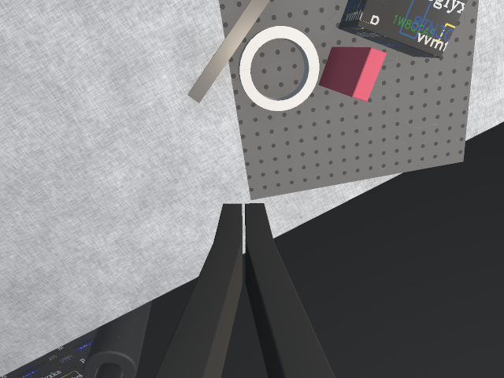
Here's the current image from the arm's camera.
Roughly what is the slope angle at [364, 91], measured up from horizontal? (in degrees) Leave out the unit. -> 0
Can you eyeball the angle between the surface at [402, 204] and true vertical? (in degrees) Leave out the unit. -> 0
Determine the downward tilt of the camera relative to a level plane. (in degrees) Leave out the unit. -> 67
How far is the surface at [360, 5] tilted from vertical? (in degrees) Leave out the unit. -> 1
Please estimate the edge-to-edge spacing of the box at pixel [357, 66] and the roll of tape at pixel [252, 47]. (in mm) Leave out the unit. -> 11
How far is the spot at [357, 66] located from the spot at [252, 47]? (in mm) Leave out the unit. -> 135
